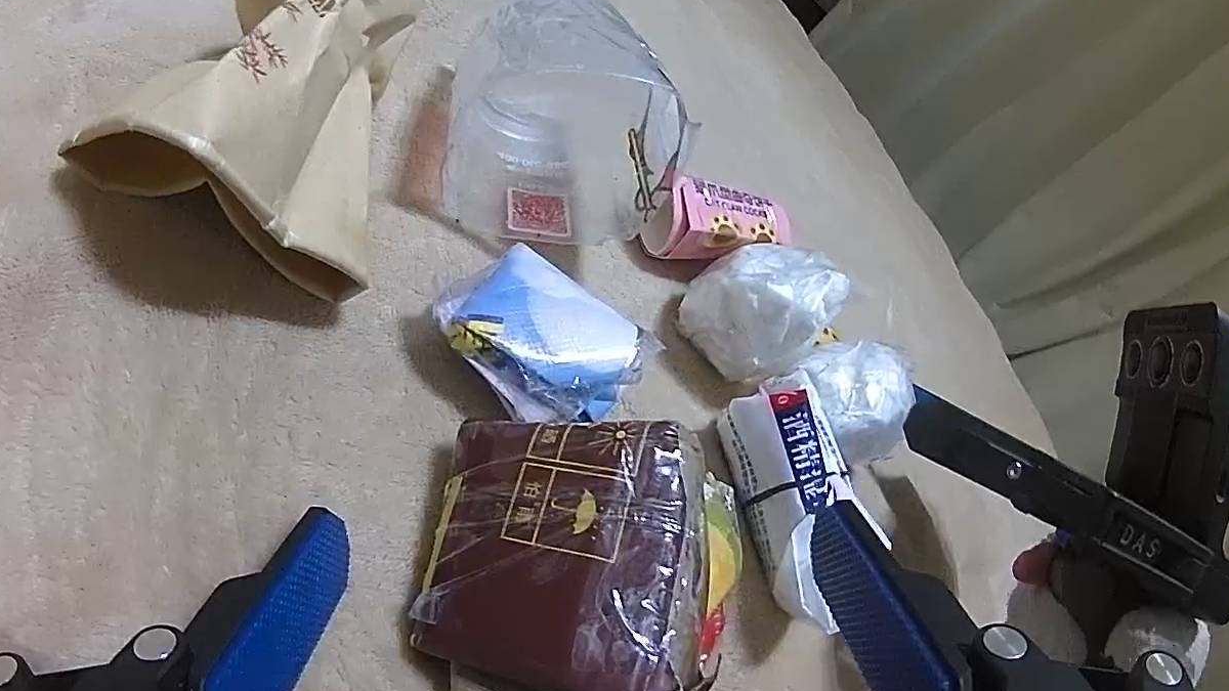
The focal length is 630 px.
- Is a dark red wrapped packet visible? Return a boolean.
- true
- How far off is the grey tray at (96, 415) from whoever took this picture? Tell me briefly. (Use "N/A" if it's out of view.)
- N/A
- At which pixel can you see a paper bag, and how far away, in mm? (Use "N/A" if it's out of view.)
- (254, 123), 96 millimetres
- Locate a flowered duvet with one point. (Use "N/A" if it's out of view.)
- N/A
